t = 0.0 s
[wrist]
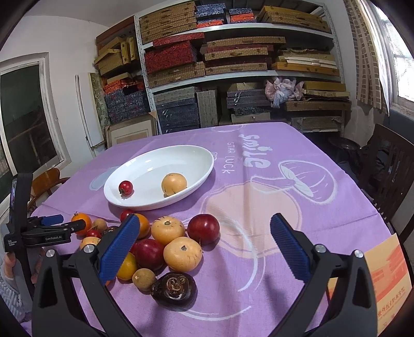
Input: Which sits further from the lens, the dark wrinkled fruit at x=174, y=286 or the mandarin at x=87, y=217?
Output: The mandarin, by depth.
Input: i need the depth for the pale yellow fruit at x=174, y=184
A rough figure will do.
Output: Depth: 270 mm.
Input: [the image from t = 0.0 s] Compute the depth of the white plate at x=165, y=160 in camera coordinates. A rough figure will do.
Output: It's about 431 mm away.
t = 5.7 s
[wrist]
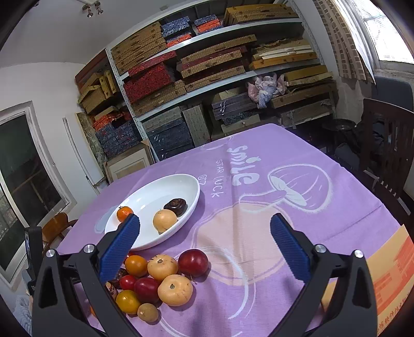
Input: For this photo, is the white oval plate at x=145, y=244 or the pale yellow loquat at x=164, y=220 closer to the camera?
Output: Should be the white oval plate.
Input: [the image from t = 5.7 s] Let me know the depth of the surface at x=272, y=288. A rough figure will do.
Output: Depth: 130 mm.
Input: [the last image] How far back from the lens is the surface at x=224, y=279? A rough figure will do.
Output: Roughly 165 mm.
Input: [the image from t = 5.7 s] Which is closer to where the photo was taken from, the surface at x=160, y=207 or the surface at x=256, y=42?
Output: The surface at x=160, y=207 is nearer.
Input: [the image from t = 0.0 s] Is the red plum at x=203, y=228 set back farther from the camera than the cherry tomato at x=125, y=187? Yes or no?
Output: no
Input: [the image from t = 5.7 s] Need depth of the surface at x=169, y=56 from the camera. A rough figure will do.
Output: I'd estimate 1020 mm.
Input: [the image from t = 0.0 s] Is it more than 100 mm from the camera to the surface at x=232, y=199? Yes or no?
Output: yes
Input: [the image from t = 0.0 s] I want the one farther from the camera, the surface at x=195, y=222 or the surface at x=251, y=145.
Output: the surface at x=251, y=145
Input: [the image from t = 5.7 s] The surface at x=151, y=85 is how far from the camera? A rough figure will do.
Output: 1131 mm or so.
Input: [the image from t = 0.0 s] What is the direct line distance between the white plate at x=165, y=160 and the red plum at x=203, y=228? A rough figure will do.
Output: Close to 290 mm.
